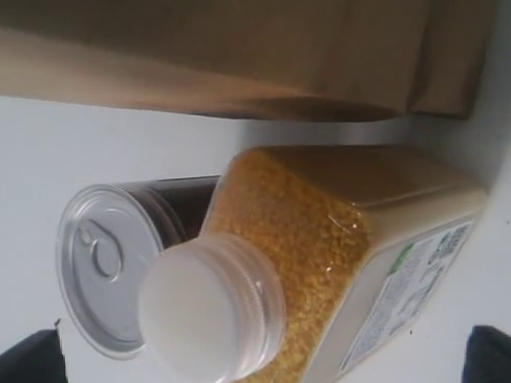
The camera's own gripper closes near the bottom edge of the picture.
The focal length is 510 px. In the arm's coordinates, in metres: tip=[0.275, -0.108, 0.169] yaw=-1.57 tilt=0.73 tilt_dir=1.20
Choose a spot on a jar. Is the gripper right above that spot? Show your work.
Jar: pixel (325, 246)
Where the gripper would land: (343, 330)
Offset right in the picture ~ -0.003 m
Offset up in the picture ~ 0.025 m
Picture right, in the arm's axes = (cos(yaw), sin(yaw)) = (cos(-1.57), sin(-1.57)) = (0.001, -1.000)
Picture up, in the arm's axes = (-sin(yaw), cos(yaw)) = (1.000, 0.001)
Move = offset right * picture right + offset up * picture up = -0.003 * (0.001, -1.000) + 0.025 * (1.000, 0.001) = (0.025, 0.003) m
Goal = tip + move = (0.275, -0.108) + (0.025, 0.003) = (0.300, -0.105) m
Length of the move = sqrt(0.025**2 + 0.003**2) = 0.025 m
Lined up (within 0.02 m)? 0.025 >= 0.02, so no
